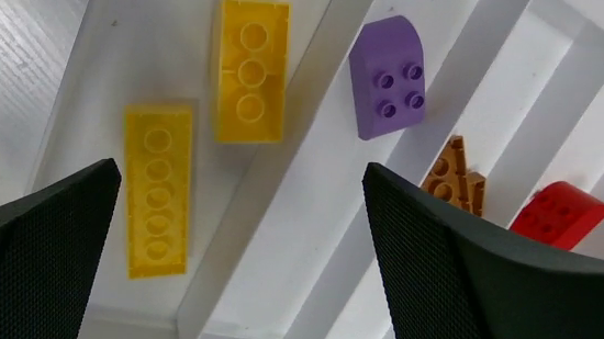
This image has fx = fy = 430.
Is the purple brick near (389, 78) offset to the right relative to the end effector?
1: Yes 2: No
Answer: 1
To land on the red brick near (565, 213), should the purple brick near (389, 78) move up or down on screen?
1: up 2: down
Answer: 2
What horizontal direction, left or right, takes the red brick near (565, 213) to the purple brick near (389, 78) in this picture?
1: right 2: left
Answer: 2
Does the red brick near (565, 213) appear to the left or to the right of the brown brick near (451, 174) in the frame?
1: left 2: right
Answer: 2
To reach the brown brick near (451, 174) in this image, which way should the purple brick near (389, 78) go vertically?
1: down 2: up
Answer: 1
